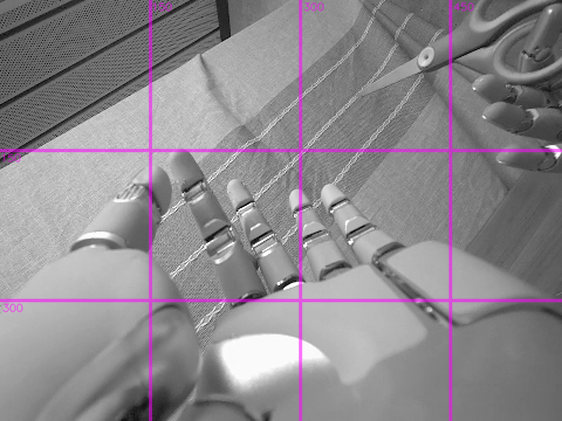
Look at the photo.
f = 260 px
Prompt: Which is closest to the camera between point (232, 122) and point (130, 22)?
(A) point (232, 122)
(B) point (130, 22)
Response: A

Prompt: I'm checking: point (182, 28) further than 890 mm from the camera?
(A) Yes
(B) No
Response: A

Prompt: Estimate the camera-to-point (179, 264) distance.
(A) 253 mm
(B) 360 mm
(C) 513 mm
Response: C

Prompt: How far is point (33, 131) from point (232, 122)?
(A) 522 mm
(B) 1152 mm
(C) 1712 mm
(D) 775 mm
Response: B

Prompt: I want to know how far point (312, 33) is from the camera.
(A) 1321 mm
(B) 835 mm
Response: B

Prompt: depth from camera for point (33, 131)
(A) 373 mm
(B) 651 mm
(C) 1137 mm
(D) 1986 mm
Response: C

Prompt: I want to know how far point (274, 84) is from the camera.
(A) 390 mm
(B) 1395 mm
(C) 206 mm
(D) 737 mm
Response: D

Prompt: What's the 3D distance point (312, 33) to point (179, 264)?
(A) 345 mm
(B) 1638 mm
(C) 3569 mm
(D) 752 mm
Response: D

